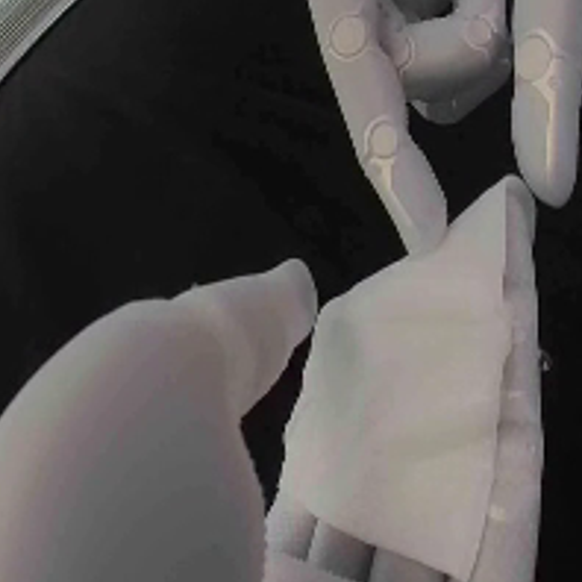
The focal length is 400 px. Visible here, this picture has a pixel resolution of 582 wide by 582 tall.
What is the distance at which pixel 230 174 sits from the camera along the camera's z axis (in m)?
0.750

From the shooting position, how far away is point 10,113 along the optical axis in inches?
37.52

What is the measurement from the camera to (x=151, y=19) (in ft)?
3.346

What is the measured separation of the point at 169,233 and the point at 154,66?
44.6 centimetres

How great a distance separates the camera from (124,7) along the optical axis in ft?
3.533

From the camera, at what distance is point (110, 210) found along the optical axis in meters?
0.753

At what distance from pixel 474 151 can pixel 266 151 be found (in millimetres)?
378

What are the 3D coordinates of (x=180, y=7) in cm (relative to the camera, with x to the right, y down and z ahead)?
(-28.3, -65.6, 102.0)

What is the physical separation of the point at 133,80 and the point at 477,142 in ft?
2.558

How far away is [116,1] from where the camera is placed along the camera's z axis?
3.626 ft

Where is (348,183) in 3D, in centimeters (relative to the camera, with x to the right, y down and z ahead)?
(10.3, -15.2, 70.8)

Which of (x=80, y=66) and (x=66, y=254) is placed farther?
(x=80, y=66)

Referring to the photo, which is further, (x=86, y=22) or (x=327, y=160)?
(x=86, y=22)

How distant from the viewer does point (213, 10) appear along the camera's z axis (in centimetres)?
98.7

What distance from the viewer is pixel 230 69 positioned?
877 mm

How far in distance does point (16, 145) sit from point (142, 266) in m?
0.572

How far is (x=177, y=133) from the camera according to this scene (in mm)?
814

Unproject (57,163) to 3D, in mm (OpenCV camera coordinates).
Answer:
(-541, -263, 833)

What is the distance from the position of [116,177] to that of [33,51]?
0.713 meters

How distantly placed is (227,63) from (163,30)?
260 millimetres
